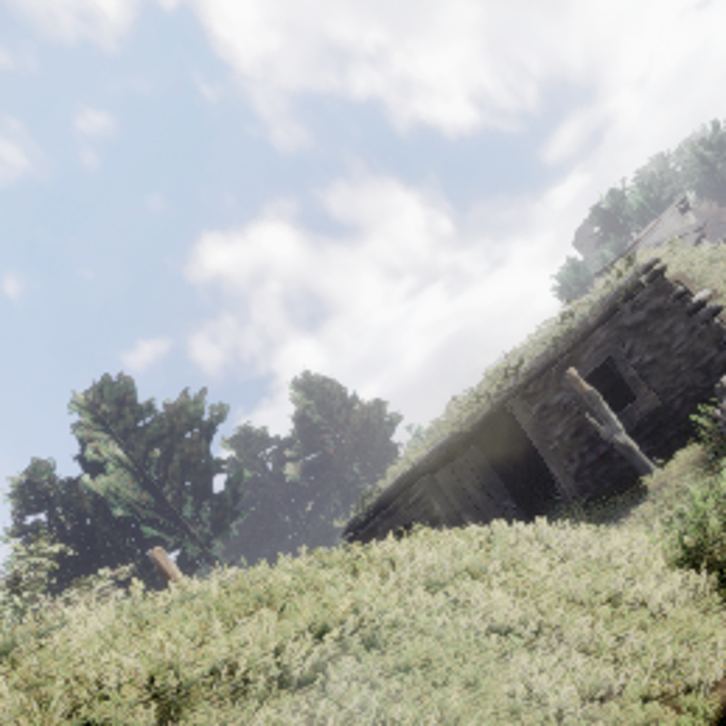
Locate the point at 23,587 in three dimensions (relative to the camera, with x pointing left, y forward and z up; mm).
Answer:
(6820, 18097, -4607)

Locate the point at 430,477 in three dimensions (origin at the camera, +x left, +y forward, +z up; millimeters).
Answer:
(-1356, 17704, -2356)

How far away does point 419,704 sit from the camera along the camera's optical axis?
478 centimetres

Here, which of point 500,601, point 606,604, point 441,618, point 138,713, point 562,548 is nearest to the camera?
point 138,713

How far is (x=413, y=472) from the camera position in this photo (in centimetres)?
1777

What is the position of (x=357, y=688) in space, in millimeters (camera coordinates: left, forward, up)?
(34, 4669, -1779)

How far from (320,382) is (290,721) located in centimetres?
5365

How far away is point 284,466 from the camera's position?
55.6 meters

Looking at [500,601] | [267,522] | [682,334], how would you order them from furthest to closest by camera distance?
1. [267,522]
2. [682,334]
3. [500,601]

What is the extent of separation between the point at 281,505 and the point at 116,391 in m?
21.3

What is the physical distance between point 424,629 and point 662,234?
3653cm

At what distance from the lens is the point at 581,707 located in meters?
4.96

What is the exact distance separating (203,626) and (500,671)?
1.80 metres

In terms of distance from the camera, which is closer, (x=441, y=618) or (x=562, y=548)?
(x=441, y=618)

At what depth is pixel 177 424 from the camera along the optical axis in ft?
117

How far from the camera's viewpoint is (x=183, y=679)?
4.34m

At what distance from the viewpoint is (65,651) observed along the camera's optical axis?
486 centimetres

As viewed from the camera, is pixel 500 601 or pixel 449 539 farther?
pixel 449 539

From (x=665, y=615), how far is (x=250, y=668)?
333 centimetres

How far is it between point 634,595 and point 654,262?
9061 mm

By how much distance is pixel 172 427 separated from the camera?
3563 centimetres

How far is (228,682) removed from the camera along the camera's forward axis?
4.62 metres
